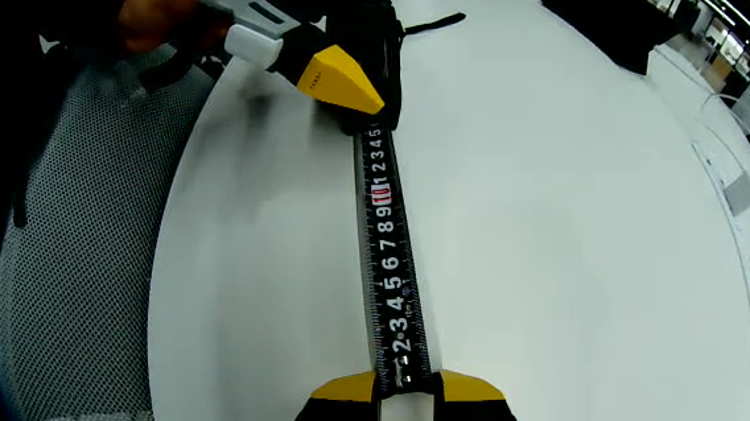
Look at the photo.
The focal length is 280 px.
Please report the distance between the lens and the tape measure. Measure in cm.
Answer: 11.9 cm
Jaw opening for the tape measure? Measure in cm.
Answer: 2.3 cm
